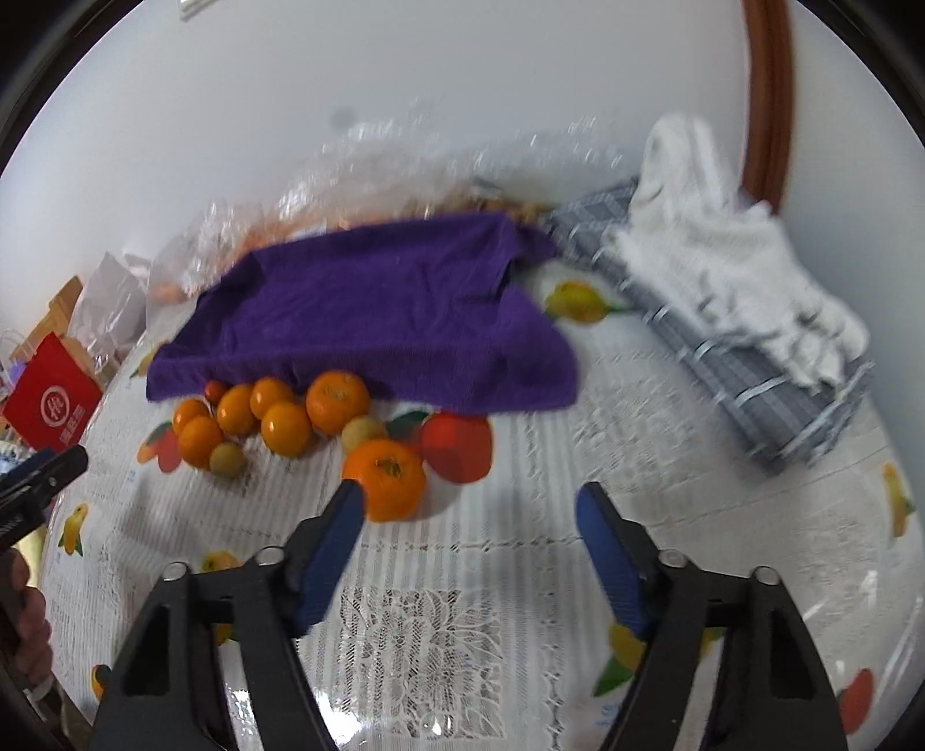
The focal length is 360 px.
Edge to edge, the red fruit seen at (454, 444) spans 1.7 in.
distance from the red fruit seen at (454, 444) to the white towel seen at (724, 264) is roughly 8.8 in
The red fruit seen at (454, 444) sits 8.0 in from the camera.
